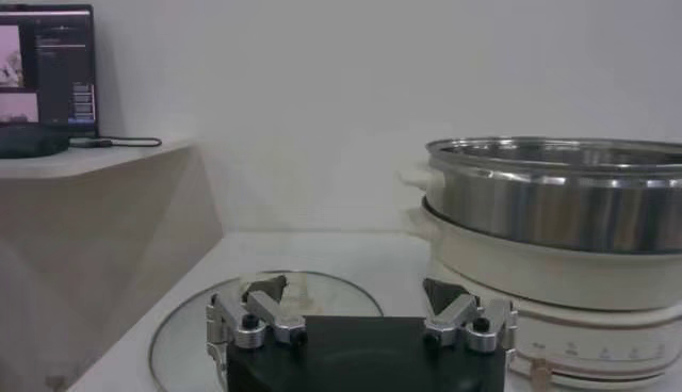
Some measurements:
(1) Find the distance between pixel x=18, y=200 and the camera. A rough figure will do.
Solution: Close to 80 centimeters.
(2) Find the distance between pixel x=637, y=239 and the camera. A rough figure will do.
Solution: Close to 29 centimeters.
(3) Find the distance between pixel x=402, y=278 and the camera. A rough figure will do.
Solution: Close to 55 centimeters.
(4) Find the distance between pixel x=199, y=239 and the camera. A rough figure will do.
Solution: Close to 79 centimeters.
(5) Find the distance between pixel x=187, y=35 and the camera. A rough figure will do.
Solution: Close to 70 centimeters.
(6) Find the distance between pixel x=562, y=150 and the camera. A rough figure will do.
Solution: Close to 50 centimeters.
